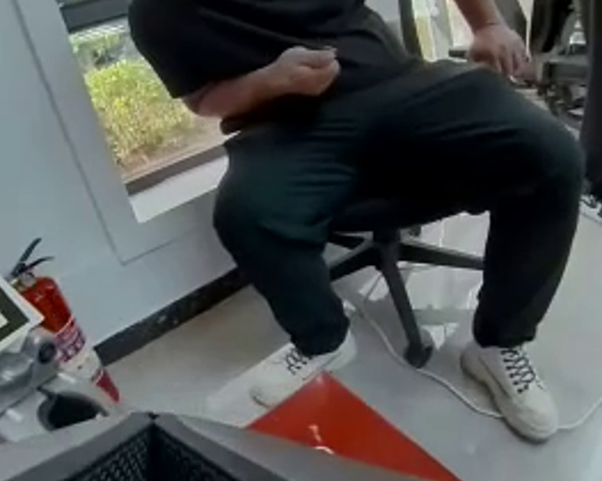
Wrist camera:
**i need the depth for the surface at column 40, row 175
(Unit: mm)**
About 665 mm from the camera.

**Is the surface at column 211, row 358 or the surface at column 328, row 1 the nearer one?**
Looks like the surface at column 328, row 1.

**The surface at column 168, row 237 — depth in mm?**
The surface at column 168, row 237 sits about 955 mm away.

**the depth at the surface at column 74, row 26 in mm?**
845 mm from the camera.

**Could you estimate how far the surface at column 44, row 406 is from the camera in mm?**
The camera is 168 mm from the surface at column 44, row 406.

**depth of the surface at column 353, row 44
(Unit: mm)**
627 mm from the camera.

